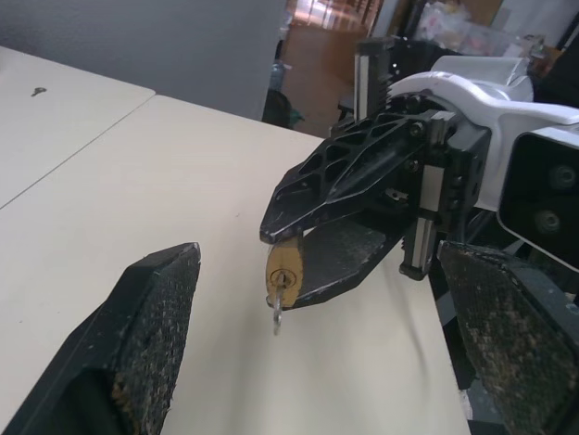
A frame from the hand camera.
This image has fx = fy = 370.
**From this vantage point, how far off is point (337, 383)? A rough figure will do. Tell me briefly.**
248 mm.

**Please report the distance between the lens and the padlock seen at (283, 271). A rough figure will do. Tell me briefly.**
Its depth is about 111 mm.

**What is the depth value of point (144, 350)? A rough figure will do. Tell me briefly.**
It's roughly 64 mm from the lens.

